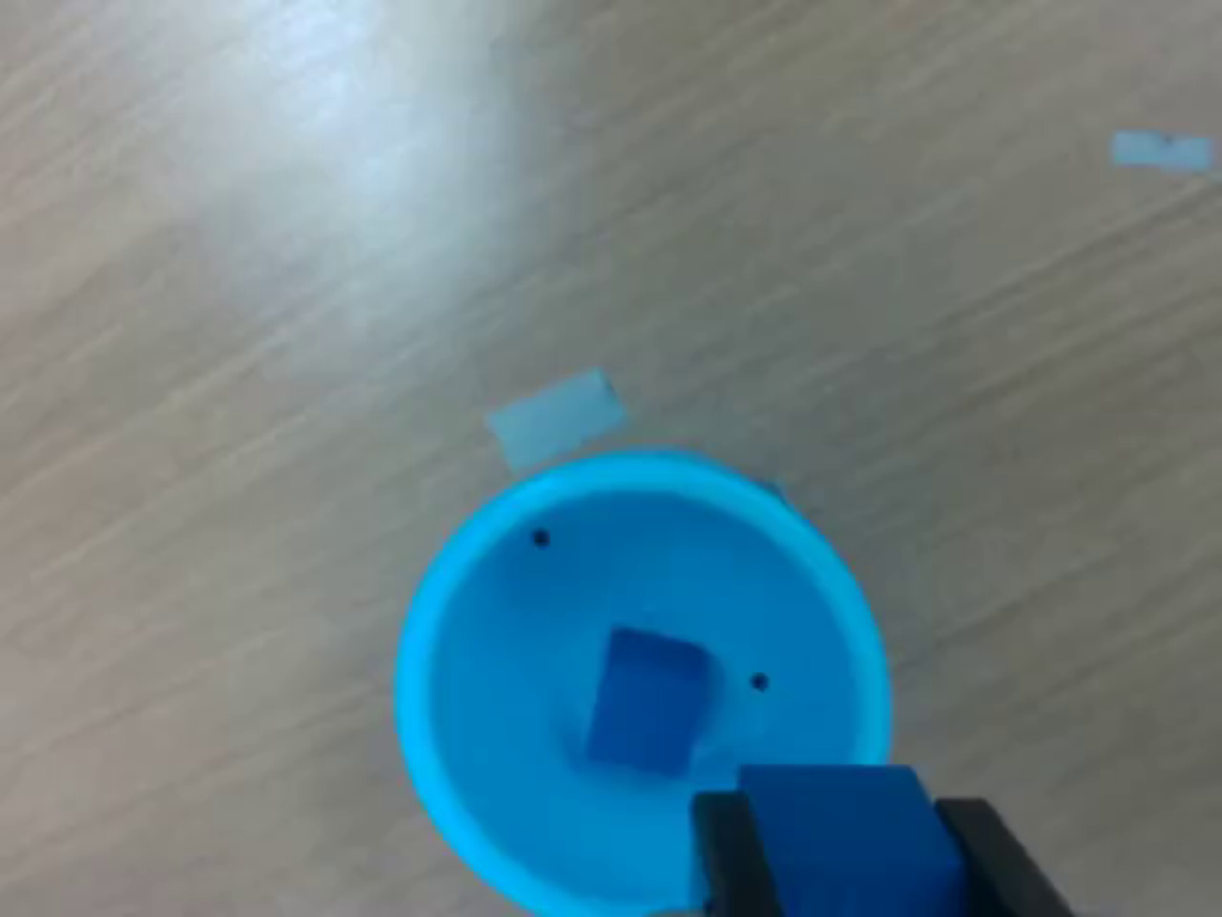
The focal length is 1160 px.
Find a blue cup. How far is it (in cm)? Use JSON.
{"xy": [506, 707], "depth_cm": 27.6}
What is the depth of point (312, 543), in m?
0.310
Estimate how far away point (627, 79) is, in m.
0.286
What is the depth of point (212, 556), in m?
0.313
